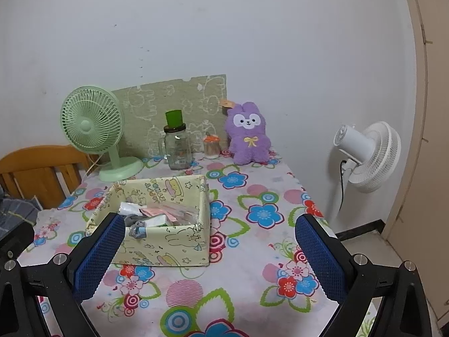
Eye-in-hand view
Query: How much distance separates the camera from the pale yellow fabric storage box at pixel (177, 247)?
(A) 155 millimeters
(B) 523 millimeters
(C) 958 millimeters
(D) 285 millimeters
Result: D
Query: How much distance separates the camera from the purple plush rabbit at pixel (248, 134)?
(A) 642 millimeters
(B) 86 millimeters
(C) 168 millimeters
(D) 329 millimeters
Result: A
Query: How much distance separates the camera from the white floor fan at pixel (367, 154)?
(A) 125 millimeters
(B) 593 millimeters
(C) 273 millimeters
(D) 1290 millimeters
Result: B
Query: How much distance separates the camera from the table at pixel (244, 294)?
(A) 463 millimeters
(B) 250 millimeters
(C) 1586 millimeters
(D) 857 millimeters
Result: B
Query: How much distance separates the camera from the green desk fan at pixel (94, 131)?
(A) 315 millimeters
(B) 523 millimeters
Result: B
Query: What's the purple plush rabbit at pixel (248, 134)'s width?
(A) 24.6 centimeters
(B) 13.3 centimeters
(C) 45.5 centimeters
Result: B
